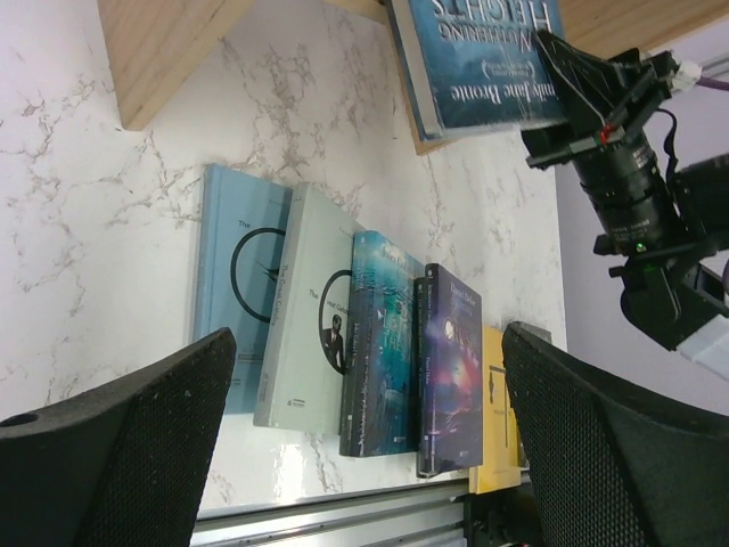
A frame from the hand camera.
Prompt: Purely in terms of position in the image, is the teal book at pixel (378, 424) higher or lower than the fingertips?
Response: lower

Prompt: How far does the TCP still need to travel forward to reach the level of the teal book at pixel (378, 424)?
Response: about 0.08 m

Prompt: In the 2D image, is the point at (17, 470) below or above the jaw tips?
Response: below

